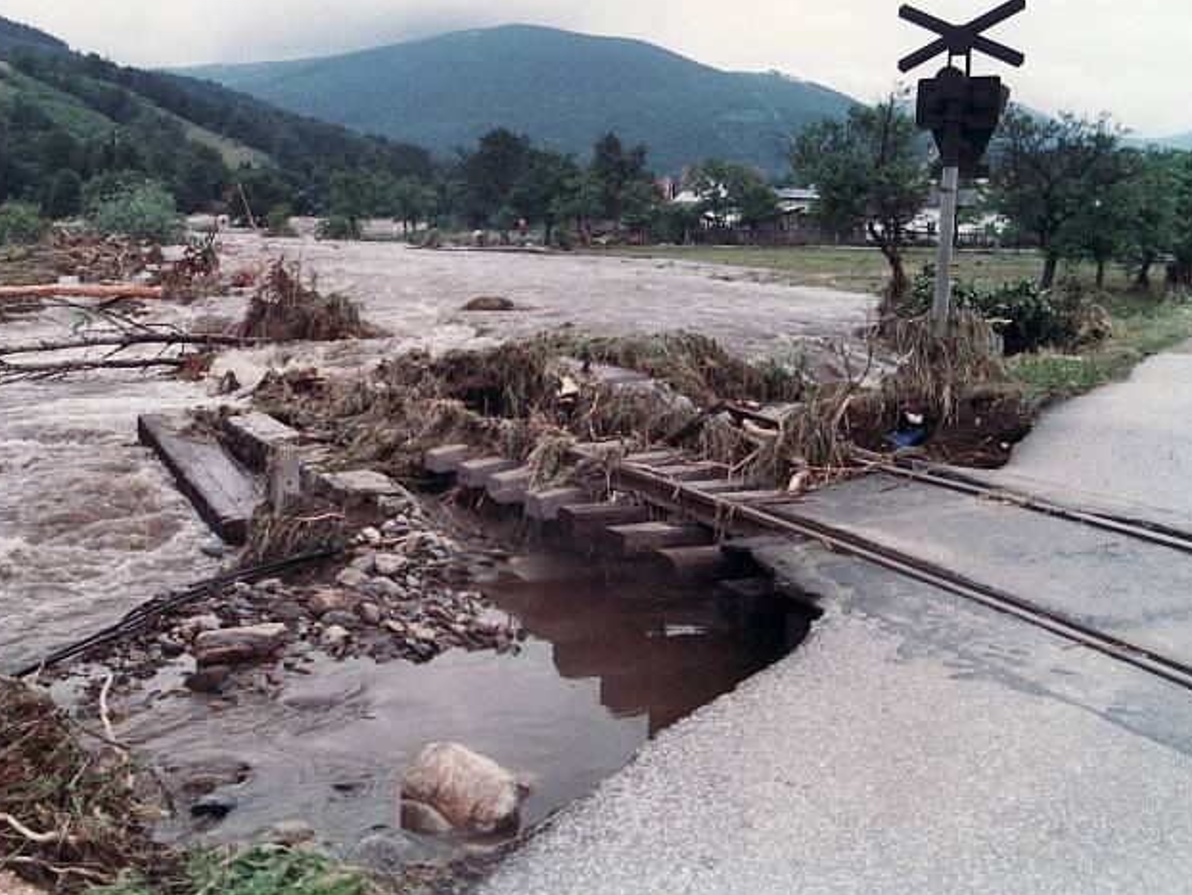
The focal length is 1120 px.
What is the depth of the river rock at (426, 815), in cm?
373.0
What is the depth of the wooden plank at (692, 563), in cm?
595.3
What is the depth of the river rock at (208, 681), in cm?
509.0
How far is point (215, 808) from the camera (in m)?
3.992
